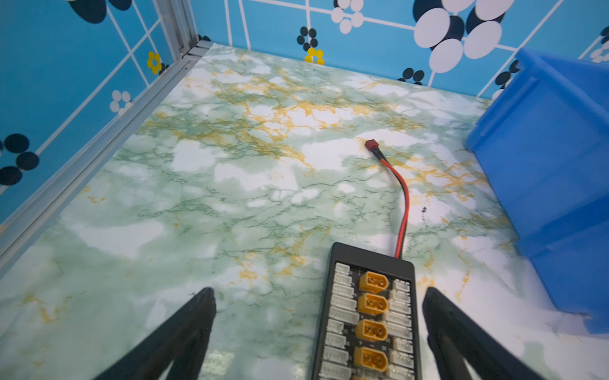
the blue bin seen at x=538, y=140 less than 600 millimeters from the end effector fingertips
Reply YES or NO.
YES
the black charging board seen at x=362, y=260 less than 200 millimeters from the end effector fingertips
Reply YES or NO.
YES
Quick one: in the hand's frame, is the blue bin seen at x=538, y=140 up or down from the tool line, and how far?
up 25 millimeters
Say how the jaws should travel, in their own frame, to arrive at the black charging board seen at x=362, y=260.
right 40 millimeters, down 43 millimeters, forward 62 millimeters
